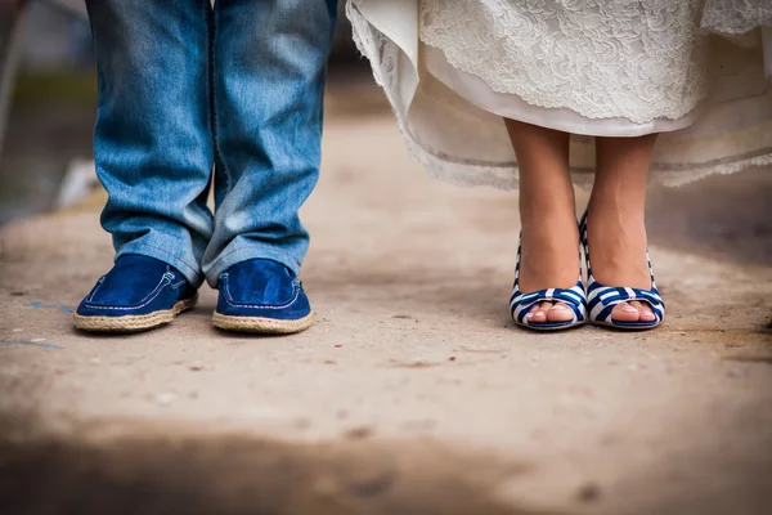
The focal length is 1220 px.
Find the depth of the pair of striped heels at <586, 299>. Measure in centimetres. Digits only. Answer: 140.8
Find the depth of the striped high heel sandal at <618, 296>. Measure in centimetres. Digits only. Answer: 137.7
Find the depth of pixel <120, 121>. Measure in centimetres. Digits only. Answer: 139.3
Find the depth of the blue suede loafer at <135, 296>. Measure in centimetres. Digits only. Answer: 133.2
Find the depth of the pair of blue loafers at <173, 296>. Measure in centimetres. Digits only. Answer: 138.8
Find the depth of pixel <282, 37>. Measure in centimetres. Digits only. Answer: 136.7
